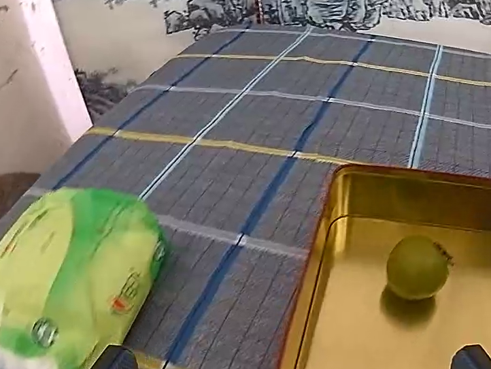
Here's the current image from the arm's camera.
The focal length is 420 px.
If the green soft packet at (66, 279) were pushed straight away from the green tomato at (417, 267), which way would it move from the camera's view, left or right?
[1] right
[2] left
[2] left

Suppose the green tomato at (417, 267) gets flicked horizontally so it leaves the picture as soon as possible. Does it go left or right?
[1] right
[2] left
[1] right

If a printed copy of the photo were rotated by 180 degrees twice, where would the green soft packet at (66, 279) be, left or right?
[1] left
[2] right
[1] left

